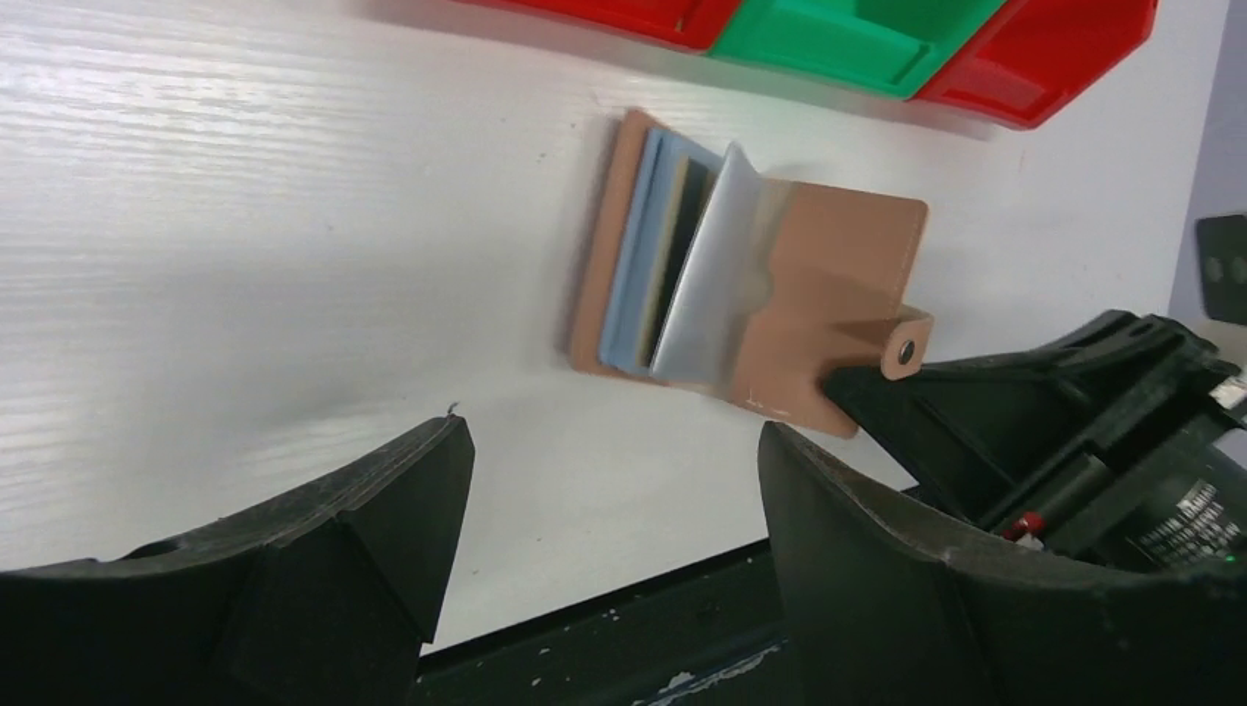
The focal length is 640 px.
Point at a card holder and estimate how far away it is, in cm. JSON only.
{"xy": [785, 309], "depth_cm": 27.0}
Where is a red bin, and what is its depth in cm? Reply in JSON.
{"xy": [1050, 44], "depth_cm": 33.7}
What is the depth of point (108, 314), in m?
0.179
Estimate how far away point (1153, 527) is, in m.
0.225
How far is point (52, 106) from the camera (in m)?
0.165
